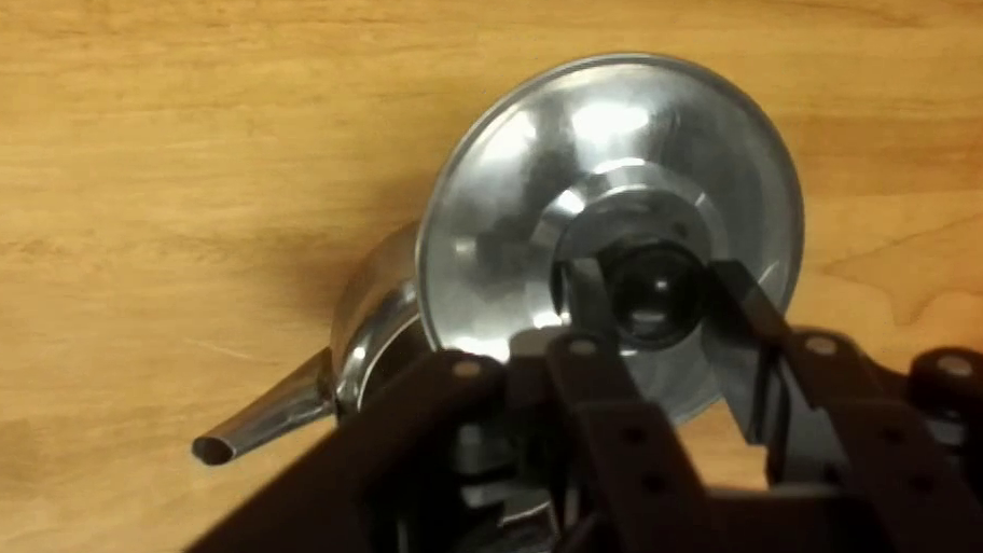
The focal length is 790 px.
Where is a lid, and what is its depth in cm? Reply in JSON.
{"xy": [628, 151], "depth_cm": 17.8}
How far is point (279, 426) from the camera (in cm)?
27.8
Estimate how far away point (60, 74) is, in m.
0.280
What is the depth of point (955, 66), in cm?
35.3
